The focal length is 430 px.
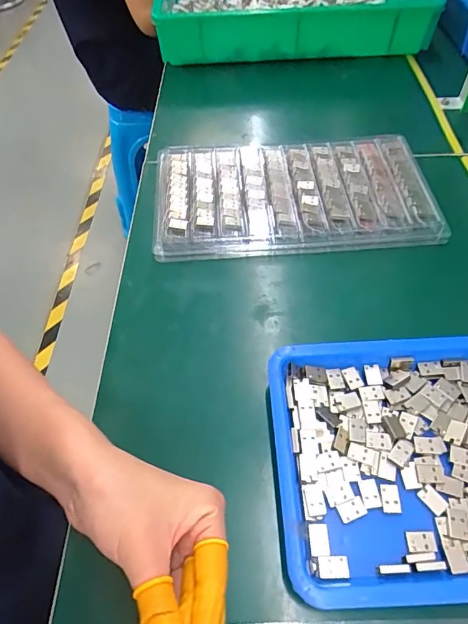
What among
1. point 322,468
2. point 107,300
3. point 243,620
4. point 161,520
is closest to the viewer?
point 161,520

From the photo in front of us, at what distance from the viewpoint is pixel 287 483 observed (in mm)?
288

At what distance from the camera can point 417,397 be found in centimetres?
32.9

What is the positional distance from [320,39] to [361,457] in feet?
2.07

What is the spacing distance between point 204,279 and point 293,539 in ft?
0.80

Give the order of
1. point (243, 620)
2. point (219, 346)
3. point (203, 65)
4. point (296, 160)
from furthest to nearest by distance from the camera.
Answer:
point (203, 65), point (296, 160), point (219, 346), point (243, 620)

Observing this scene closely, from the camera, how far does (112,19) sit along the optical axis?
0.95 metres

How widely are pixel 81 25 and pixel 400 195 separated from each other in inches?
37.09

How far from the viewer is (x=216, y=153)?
51.6 centimetres

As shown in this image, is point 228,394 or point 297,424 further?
point 228,394

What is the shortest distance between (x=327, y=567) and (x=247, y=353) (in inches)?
6.59

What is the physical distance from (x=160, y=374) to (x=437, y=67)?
0.69m

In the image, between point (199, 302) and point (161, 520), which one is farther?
point (199, 302)

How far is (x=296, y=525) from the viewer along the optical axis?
0.892ft

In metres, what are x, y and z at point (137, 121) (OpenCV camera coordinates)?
(-0.276, -0.545, 1.230)

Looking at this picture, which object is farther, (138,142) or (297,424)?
(138,142)

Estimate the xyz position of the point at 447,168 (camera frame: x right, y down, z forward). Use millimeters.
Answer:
(258, -174, 520)

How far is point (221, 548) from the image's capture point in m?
0.23

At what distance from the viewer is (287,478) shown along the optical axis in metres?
0.29

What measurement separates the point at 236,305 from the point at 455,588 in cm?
25.9

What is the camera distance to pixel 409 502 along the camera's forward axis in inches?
11.38

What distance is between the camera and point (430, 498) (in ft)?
0.95

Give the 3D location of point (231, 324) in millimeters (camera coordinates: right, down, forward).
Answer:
(-2, 12, 388)
